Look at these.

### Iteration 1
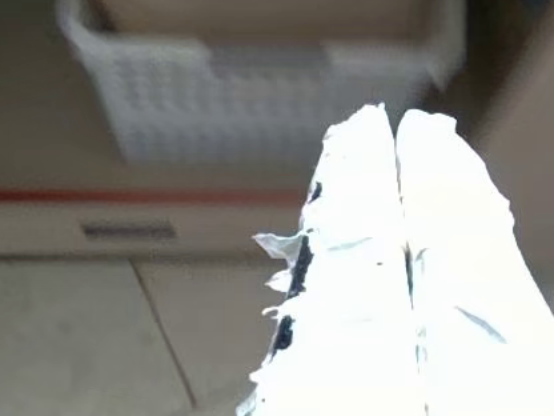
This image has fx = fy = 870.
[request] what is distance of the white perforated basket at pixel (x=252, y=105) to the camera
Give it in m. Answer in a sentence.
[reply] That's 0.632 m.
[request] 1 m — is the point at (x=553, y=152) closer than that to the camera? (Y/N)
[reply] Y
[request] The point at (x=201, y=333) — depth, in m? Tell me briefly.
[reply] Roughly 0.764 m.

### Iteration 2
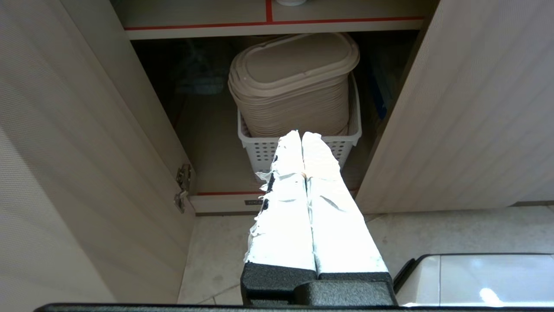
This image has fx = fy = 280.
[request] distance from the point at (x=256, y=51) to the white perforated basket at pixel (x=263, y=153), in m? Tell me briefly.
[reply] Approximately 0.212 m.
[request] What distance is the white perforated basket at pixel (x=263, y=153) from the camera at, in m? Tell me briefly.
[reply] About 0.629 m.
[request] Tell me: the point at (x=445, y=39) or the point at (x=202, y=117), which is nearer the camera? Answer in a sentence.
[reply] The point at (x=445, y=39) is nearer.
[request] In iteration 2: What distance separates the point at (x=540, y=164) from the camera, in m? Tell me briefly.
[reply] Looks like 0.551 m.
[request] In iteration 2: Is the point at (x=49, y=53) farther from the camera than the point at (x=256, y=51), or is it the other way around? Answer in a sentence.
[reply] It would be the point at (x=256, y=51).
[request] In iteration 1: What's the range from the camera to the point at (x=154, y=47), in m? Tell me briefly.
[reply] Depth: 0.554 m.
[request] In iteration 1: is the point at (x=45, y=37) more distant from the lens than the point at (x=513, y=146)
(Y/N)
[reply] Y
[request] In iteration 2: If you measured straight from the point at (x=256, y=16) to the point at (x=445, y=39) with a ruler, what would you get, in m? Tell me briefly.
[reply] Around 0.271 m.
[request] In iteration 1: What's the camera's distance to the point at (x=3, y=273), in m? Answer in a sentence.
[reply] It's about 0.769 m away.
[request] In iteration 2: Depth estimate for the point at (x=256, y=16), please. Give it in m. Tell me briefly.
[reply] Somewhere near 0.442 m.
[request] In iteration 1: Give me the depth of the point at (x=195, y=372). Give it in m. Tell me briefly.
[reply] Roughly 0.751 m from the viewpoint.
